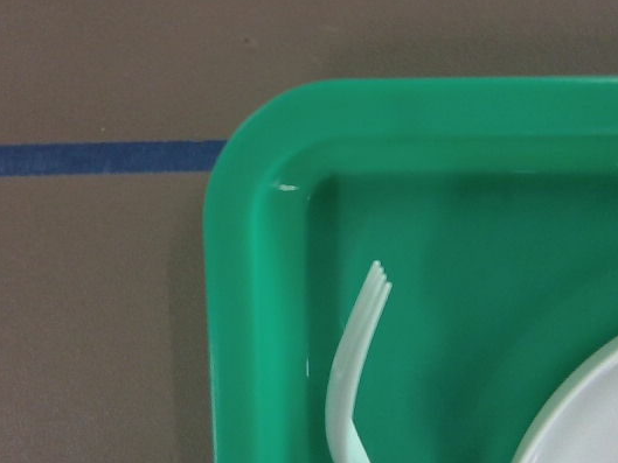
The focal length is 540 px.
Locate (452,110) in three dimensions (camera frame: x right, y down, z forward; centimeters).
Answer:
(3.6, -3.0, 13.5)

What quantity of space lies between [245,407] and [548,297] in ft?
0.32

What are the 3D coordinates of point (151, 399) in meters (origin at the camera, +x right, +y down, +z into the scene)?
(-0.054, 0.058, 0.189)

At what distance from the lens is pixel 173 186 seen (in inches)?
6.95

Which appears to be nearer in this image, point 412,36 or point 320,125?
point 320,125

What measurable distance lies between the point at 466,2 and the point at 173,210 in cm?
11.1

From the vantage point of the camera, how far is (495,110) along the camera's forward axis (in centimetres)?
13.3

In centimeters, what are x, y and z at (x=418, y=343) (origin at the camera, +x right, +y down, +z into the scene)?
(3.5, 3.6, 17.3)

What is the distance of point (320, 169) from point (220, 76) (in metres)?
0.04

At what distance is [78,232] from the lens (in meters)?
0.18

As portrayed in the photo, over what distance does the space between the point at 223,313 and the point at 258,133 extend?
5.0cm

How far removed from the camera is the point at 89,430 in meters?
0.19

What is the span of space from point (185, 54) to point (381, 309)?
100 mm

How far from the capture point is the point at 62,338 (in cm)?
18.8

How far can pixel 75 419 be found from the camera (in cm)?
19.2

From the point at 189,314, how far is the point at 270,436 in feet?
0.16

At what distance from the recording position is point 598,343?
6.61 inches

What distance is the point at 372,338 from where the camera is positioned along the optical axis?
0.17m

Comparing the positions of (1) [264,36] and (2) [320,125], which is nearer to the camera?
(2) [320,125]

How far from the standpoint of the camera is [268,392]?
0.522ft
